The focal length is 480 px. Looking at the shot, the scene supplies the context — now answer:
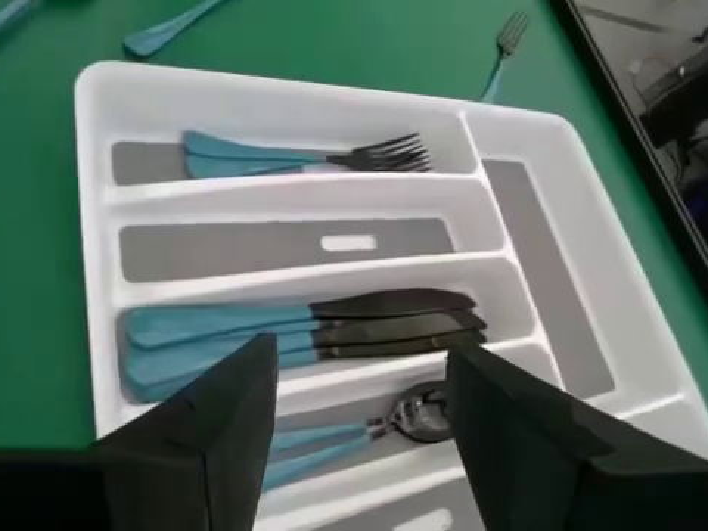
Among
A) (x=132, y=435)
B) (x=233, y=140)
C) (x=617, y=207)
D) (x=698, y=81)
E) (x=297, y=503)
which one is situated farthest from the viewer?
(x=698, y=81)

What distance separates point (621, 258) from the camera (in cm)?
38.9

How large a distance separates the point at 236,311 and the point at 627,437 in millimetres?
219

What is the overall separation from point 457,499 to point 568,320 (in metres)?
0.179

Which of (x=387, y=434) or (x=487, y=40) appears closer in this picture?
(x=387, y=434)

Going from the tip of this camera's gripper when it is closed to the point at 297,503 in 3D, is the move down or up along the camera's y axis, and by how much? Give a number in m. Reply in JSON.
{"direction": "down", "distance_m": 0.100}

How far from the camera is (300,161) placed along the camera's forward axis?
0.327 metres

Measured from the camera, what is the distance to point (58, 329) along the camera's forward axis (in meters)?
0.222

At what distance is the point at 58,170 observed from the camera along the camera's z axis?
0.252m

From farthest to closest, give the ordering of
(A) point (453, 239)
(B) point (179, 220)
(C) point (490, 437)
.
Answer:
(A) point (453, 239) > (B) point (179, 220) > (C) point (490, 437)

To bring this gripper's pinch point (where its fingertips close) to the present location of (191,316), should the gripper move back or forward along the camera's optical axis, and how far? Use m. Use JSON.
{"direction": "forward", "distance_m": 0.136}

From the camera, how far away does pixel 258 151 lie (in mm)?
311

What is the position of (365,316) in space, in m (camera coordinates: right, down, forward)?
(0.006, 0.032, 0.299)

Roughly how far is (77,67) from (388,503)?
1.047 ft

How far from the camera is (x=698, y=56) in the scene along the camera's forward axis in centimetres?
249.3

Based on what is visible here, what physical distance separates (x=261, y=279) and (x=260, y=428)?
176 mm

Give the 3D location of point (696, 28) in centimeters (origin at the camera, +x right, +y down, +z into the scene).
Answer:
(222.5, -154.3, 329.1)

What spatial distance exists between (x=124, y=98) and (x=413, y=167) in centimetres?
20.4

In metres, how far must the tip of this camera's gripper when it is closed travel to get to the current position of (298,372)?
0.170

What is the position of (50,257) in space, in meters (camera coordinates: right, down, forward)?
(-0.156, -0.004, 0.233)

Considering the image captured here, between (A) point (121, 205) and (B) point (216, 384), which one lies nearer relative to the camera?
(B) point (216, 384)

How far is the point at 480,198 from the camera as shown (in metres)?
0.351

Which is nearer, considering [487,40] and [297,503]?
[297,503]

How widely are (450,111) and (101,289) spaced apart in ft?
0.890

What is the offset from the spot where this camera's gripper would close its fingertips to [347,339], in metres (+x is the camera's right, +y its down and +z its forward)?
(-0.006, 0.026, 0.178)

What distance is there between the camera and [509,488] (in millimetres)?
78

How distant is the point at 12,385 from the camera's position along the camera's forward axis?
0.204 meters
